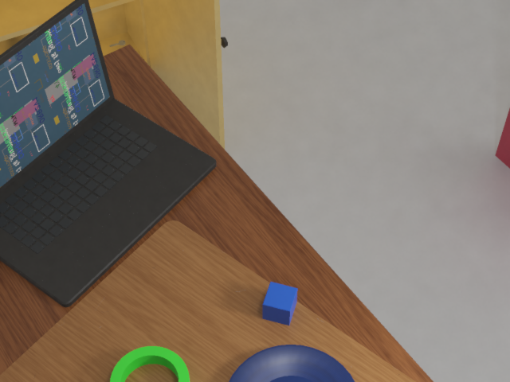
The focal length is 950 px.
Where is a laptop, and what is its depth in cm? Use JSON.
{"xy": [79, 161], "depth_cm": 149.3}
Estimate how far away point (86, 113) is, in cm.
154.0
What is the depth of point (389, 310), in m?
2.35
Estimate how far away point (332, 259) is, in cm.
244.1
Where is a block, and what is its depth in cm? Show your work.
Location: (280, 303)
Endpoints: (274, 321), (284, 285)
Size in the image = √((284 - 274)² + (321 - 285)²) = 37 px
True size ≈ 5.4 cm
Depth = focal length · true size / size in the image = 950 · 5.4 / 37 = 138.6 cm
